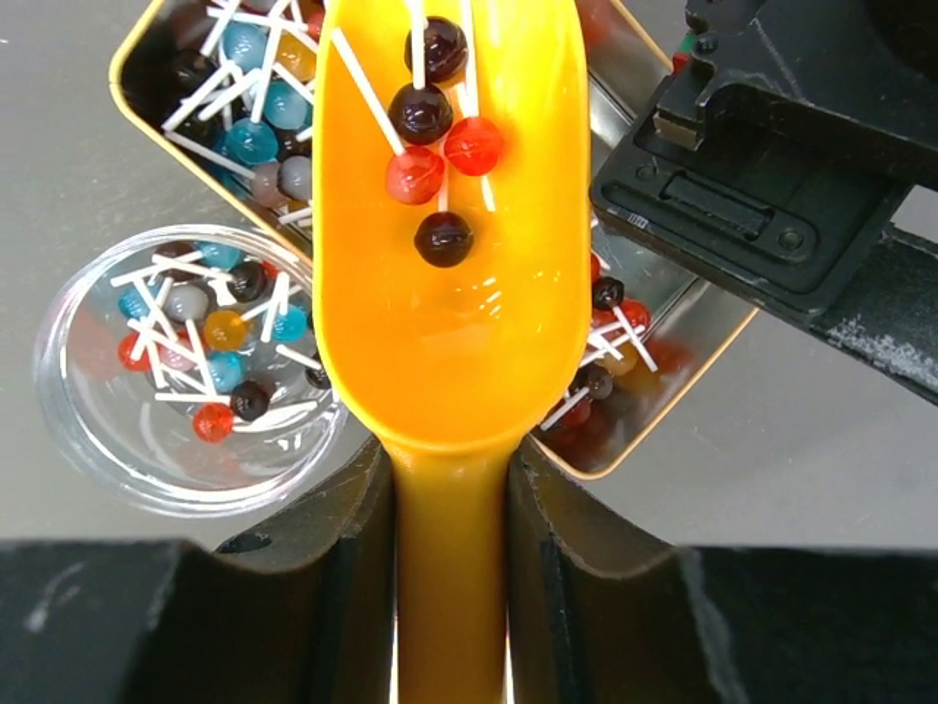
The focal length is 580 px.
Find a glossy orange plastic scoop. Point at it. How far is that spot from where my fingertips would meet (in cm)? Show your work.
Where the fingertips would meet: at (454, 435), depth ≈ 14.9 cm
Glossy orange plastic scoop: at (455, 358), depth ≈ 12.6 cm
Forward = object depth - fingertip depth = 12.6 - 14.9 = -2.3 cm
Right of the fingertips ≈ 0.1 cm
Down from the fingertips ≈ -2.0 cm
Total distance = √(forward² + right² + down²) = √((-2.3)² + 0.1² + (-2.0)²) = 3.0 cm
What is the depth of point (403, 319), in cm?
12.9
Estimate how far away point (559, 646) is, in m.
0.07
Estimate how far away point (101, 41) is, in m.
0.18
